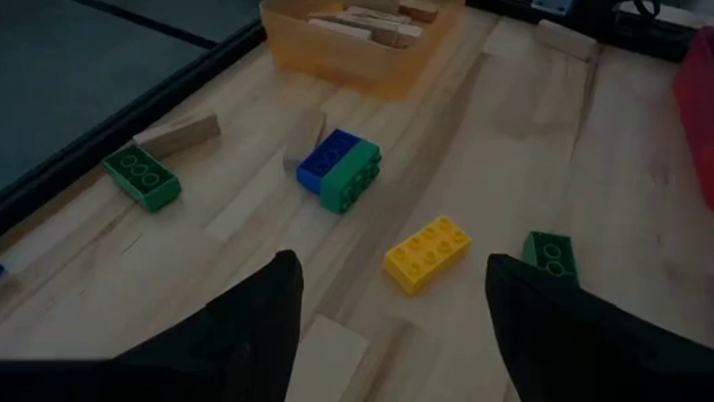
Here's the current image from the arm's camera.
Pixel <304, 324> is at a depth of 12.1 inches.
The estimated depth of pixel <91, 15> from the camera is 86.9 inches.
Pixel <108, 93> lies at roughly 70.6 inches from the camera.
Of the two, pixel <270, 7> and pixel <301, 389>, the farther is pixel <270, 7>.
